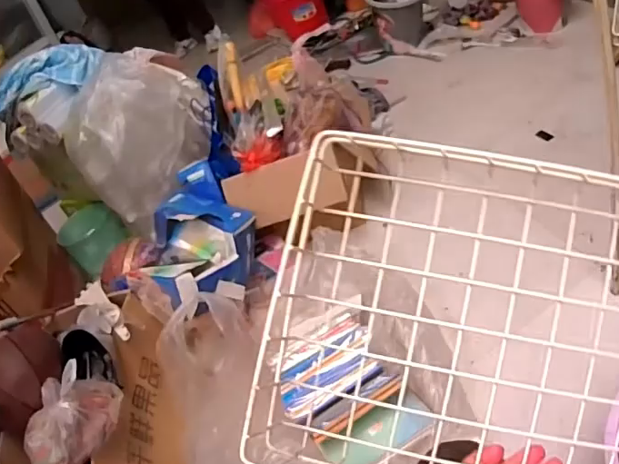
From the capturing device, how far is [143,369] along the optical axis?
114.2 centimetres

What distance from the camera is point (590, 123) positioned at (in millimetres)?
1425

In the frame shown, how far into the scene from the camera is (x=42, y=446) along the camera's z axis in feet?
2.665

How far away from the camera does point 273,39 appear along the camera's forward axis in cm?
282.7

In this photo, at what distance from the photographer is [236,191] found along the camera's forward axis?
137.3 cm

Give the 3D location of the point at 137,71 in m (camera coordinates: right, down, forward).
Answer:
(-0.441, -0.407, 1.332)

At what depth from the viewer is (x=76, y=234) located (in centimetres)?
168.2

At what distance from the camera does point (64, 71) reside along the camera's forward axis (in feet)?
5.139

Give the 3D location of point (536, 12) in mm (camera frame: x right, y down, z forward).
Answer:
(851, -866, 1915)

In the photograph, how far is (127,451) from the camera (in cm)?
96.9

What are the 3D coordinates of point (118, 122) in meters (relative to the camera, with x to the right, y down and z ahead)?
(-0.482, -0.275, 1.327)

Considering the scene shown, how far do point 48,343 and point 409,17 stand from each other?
1.772 meters

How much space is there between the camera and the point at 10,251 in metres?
1.199
